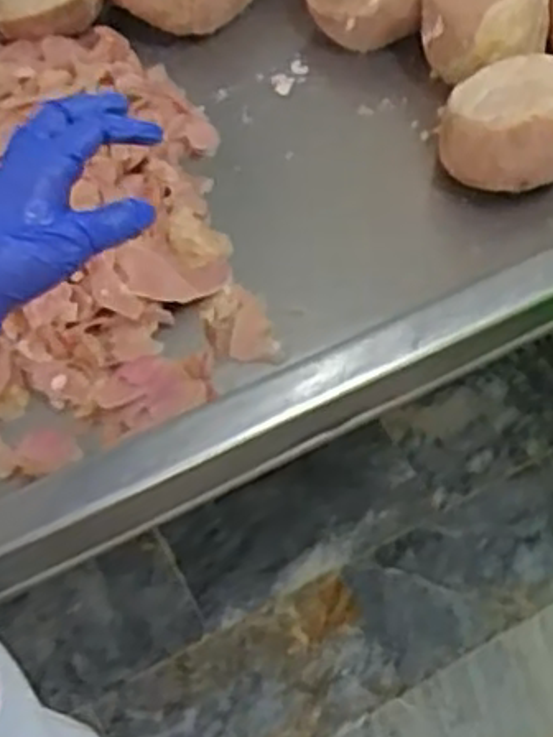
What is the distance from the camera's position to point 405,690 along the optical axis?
58.28 inches

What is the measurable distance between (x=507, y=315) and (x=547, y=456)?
3.074ft

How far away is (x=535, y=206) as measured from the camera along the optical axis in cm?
87.2

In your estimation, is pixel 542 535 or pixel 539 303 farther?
pixel 542 535

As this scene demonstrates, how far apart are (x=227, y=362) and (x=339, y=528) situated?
0.870 m

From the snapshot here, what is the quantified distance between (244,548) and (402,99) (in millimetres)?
826

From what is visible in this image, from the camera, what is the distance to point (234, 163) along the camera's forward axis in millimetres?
905

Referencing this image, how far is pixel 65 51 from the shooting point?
3.032ft

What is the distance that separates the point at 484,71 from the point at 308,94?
168 millimetres

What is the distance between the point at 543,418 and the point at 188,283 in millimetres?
1015

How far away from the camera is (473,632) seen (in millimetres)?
1533

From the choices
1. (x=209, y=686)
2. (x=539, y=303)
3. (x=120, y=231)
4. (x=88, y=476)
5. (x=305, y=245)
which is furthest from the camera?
(x=209, y=686)

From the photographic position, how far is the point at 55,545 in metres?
0.701

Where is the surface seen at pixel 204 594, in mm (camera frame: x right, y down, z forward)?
(-105, 329, 1543)

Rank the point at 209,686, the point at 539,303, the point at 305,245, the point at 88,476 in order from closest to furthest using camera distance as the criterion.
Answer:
the point at 88,476
the point at 539,303
the point at 305,245
the point at 209,686

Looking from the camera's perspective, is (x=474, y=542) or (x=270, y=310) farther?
(x=474, y=542)

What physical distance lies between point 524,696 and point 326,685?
284 millimetres

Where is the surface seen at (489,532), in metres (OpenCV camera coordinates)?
(0.326, 0.249, 1.597)

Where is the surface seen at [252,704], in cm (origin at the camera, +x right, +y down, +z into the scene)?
(-3.2, 46.0, 145.8)

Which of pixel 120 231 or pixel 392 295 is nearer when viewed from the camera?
pixel 120 231

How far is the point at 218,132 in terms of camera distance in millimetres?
920

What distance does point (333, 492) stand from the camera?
1.654m

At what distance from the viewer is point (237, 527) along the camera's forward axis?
1.590 m
